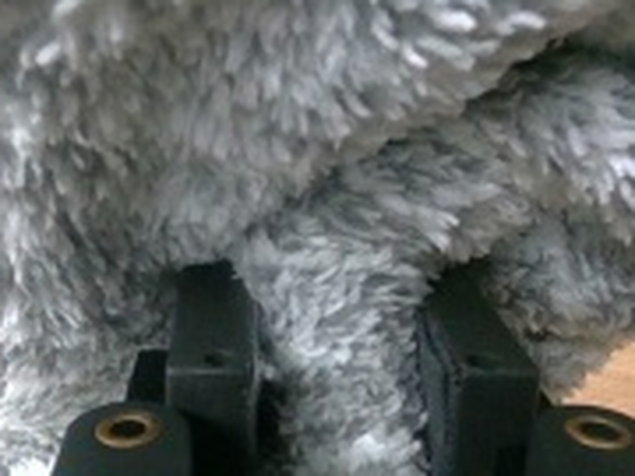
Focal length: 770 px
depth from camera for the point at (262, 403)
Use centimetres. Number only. 8.7
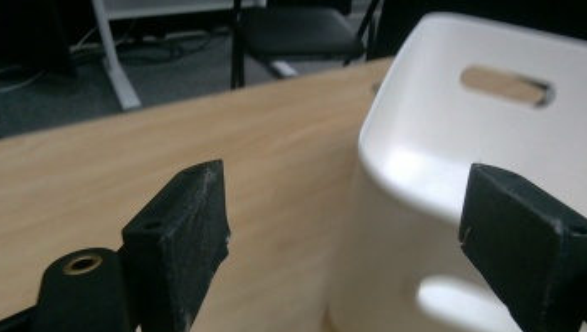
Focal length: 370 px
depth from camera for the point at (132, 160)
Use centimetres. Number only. 36.6
